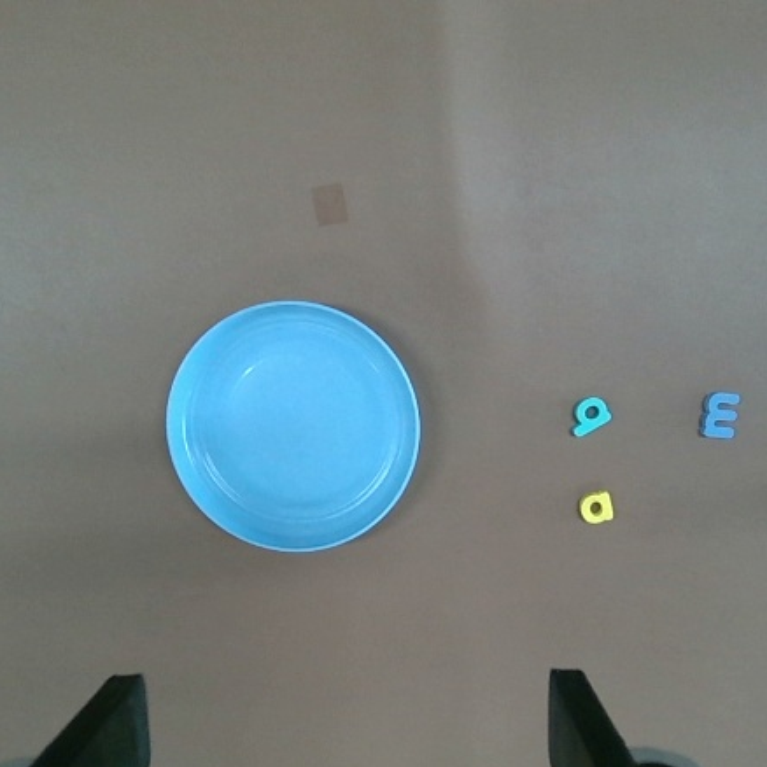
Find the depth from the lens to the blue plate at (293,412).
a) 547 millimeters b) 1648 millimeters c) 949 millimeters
a
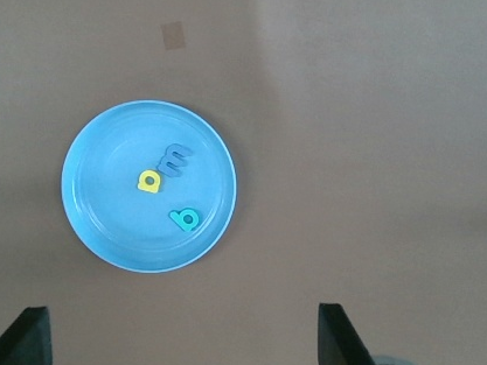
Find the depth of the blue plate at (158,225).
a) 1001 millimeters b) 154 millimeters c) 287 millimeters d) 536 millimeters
d
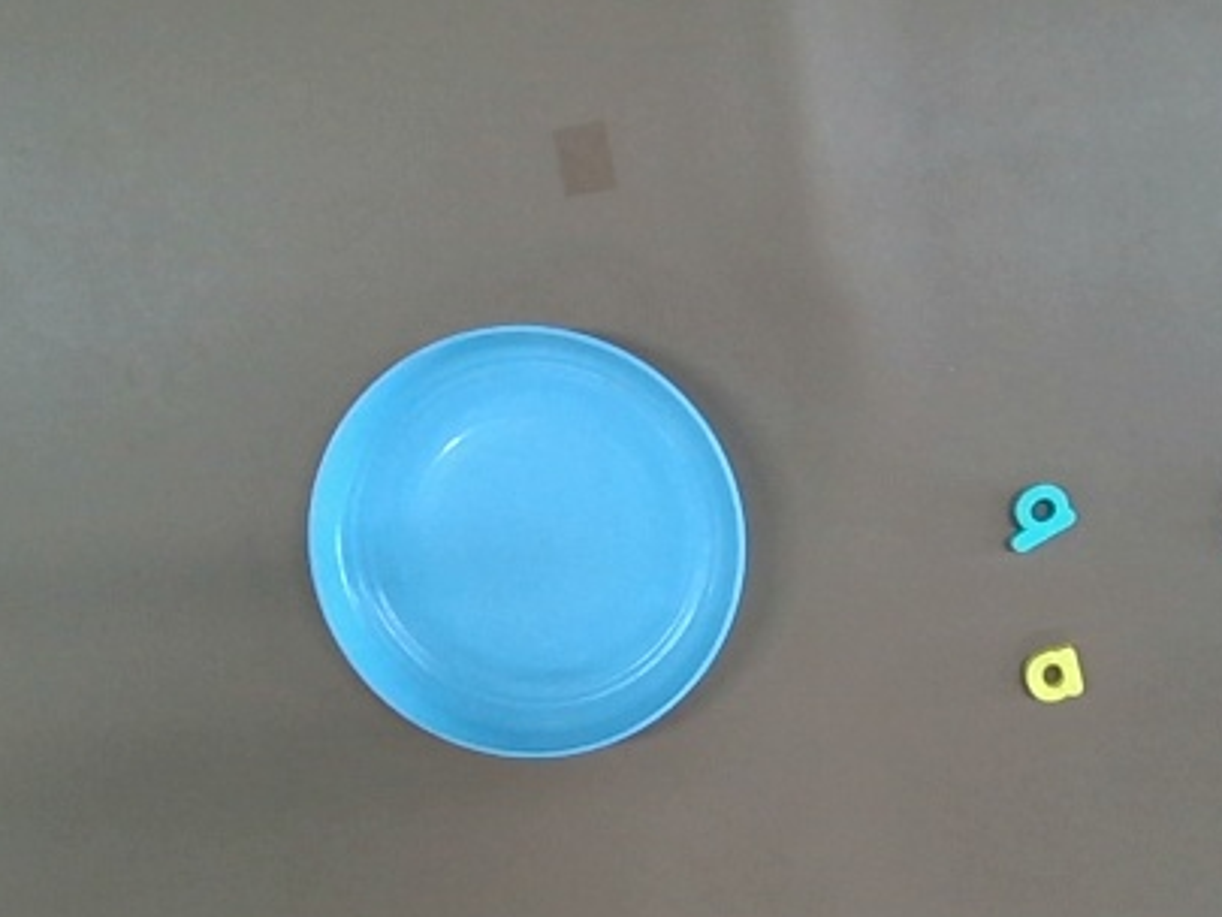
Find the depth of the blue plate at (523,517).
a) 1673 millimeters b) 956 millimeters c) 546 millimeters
c
